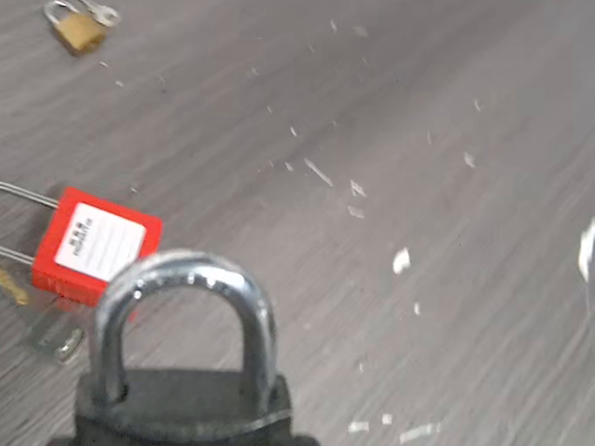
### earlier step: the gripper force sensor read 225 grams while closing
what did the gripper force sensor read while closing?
it read 225 grams.

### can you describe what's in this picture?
a few padlocks are spread out on a grey, streaky surface scattered with small white flecks.

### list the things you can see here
black padlock, red padlock, small brass padlock, key, white flecks

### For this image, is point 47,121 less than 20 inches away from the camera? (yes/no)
Yes.

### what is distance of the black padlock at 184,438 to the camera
3.3 inches.

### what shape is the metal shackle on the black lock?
an upside-down u

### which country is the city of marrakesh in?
marrakesh is in morocco.

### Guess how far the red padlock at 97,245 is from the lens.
Approximately 9.1 inches.

